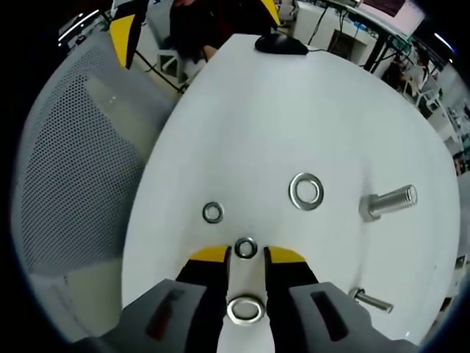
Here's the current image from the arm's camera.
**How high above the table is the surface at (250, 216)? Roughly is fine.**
0 centimetres

